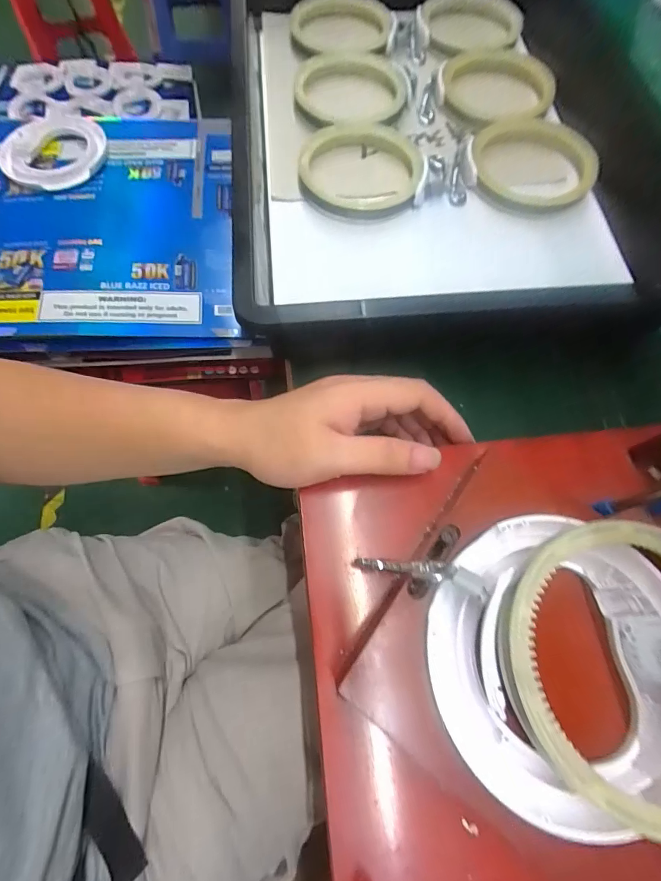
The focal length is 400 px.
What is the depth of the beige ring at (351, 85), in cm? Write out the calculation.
Edge pixels: (294, 92), (409, 86)
Actual span ~ 12.9 cm
Apparent span = sqrt((409 - 294)**2 + (92 - 86)**2) = 115 px
Distance from the camera = focal length * actual span / apparent span = 400 * 12.9 / 115 = 44.9 cm
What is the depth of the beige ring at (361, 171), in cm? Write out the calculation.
Edge pixels: (297, 171), (425, 171)
Actual span ~ 13.0 cm
Apparent span = 425 - 297 = 128 px
Distance from the camera = focal length * actual span / apparent span = 400 * 13.0 / 128 = 40.6 cm
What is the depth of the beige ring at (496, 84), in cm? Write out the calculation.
Edge pixels: (439, 96), (553, 76)
Actual span ~ 13.0 cm
Apparent span = sqrt((553 - 439)**2 + (96 - 76)**2) = 116 px
Distance from the camera = focal length * actual span / apparent span = 400 * 13.0 / 116 = 44.8 cm
